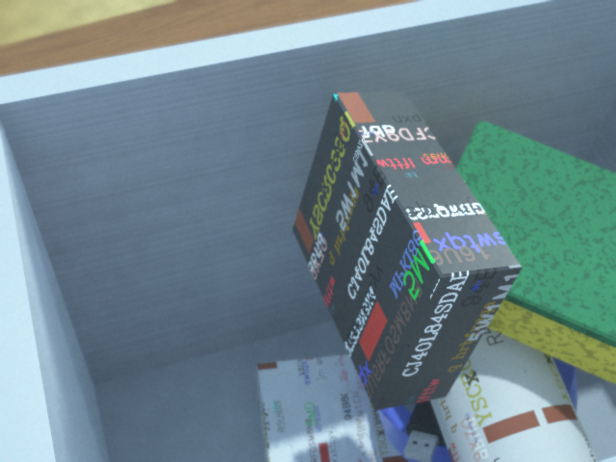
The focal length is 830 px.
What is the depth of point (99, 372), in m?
0.450
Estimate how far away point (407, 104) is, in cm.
30.0
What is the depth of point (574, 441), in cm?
31.3
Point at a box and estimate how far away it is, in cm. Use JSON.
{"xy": [398, 248], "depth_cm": 26.2}
